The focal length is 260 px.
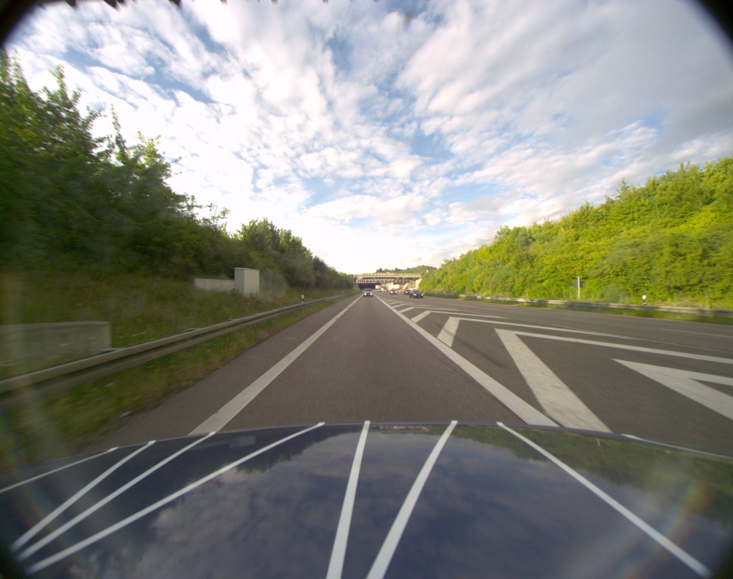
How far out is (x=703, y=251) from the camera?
18.7 meters

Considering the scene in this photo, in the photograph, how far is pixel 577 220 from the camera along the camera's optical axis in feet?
140

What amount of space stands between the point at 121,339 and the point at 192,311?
347 cm

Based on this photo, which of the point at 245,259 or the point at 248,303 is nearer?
the point at 248,303

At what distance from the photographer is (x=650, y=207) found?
3012 cm

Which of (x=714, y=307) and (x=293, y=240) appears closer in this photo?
(x=714, y=307)

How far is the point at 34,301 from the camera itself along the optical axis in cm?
560

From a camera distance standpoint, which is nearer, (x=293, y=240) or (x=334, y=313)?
(x=334, y=313)

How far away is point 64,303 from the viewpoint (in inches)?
271

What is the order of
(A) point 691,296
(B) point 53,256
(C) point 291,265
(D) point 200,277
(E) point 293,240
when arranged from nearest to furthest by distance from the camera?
(B) point 53,256, (D) point 200,277, (A) point 691,296, (C) point 291,265, (E) point 293,240

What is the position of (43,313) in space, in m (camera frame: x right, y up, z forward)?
(-7.18, -0.48, 5.69)

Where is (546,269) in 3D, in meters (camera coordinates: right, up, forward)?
(21.76, 2.78, 31.39)

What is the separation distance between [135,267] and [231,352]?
337 inches

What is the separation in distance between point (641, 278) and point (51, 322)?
3333 cm

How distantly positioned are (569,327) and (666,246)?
19650 millimetres

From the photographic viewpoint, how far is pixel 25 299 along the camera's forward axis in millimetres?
6372

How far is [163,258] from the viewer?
12.9m

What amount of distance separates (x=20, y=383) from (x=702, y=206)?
47.9 m

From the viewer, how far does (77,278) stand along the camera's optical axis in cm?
859

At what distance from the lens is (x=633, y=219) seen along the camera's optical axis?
31089 mm

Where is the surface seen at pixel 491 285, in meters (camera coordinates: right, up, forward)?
(20.14, 1.12, 41.81)

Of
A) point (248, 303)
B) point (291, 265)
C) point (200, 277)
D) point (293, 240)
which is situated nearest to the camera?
point (248, 303)

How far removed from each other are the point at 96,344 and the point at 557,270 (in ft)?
118
